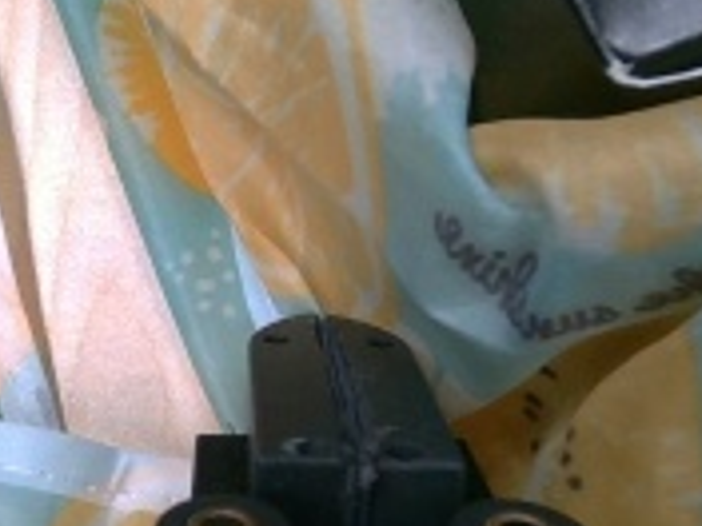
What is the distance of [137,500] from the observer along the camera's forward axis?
0.298 feet

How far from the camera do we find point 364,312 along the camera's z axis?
101 millimetres

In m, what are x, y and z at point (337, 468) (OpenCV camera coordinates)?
(-0.001, 0.018, 0.077)

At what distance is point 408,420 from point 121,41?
7.7cm

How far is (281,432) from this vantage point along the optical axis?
0.262 ft

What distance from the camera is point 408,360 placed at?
0.309 feet

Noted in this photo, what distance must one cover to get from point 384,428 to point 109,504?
3.2cm

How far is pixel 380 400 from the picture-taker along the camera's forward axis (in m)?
0.086

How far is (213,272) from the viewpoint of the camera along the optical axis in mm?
101

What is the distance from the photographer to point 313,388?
88 millimetres

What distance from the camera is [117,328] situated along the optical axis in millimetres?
110

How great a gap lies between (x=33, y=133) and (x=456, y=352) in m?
0.071

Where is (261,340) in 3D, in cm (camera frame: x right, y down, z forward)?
(-1.0, 0.9, 9.6)

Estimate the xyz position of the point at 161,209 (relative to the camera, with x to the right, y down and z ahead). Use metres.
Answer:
(-0.025, -0.007, 0.113)

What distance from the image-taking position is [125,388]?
0.320 ft
